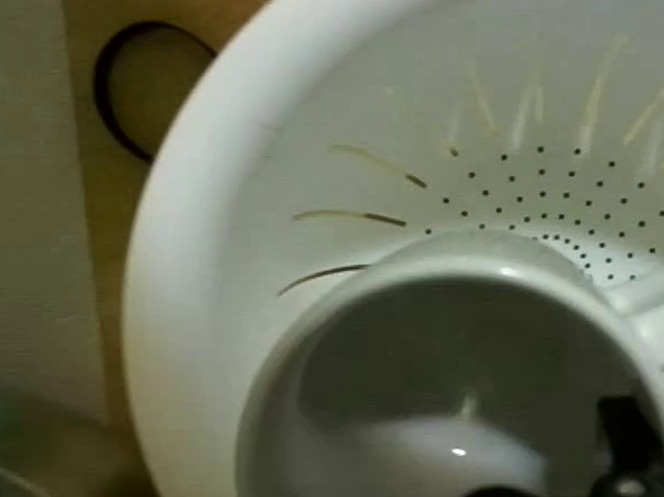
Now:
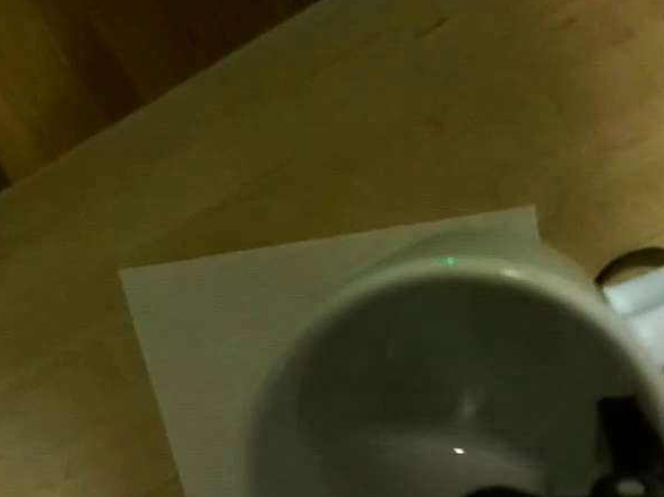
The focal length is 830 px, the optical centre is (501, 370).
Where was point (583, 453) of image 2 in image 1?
moved
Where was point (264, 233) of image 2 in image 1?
out of view
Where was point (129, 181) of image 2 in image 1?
out of view
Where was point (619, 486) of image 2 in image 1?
on the gripper
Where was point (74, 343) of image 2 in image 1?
out of view
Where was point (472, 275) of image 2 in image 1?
moved
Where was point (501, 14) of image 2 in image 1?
out of view
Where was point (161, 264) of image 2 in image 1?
out of view
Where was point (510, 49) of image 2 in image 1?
out of view
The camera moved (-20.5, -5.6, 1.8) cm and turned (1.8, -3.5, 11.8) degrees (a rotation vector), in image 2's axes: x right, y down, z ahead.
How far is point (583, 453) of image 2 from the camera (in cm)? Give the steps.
Same point in image 1: it moved, so can't triangulate
Depth by eye ≈ 20.7 cm
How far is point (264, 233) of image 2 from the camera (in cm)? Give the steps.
Same point in image 1: out of view, so can't triangulate
Depth by eye ≈ 34.3 cm
